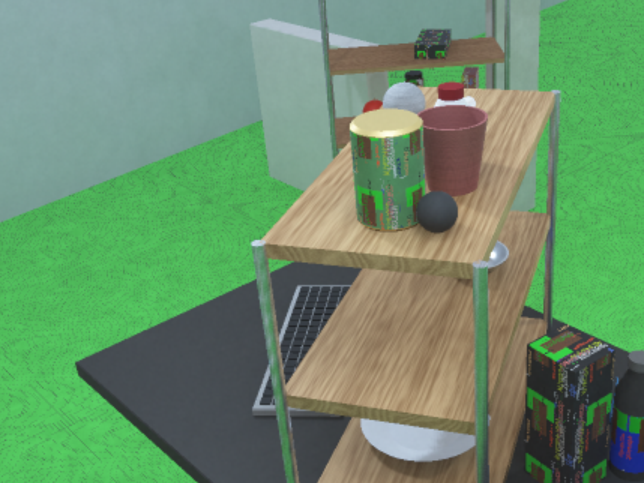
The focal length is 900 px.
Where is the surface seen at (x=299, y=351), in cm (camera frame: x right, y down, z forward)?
(-3.6, 17.7, 143.6)

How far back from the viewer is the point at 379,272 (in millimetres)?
1246

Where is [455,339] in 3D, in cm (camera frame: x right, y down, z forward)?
(16.2, 12.0, 108.0)

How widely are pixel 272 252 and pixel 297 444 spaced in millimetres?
430

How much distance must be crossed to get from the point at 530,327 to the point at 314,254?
0.636 meters

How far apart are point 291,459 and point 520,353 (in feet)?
1.553

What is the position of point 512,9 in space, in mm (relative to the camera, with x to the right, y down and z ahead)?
(598, -728, 2798)

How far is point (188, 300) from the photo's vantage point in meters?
2.850

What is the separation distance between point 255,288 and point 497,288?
1.977ft

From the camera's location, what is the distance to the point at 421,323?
3.675 feet

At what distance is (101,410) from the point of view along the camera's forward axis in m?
2.385

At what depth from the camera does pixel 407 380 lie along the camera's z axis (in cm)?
101.7

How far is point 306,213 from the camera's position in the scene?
3.222ft

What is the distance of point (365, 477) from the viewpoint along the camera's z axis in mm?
1160

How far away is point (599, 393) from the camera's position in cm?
105.6

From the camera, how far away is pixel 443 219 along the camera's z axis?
0.889 meters
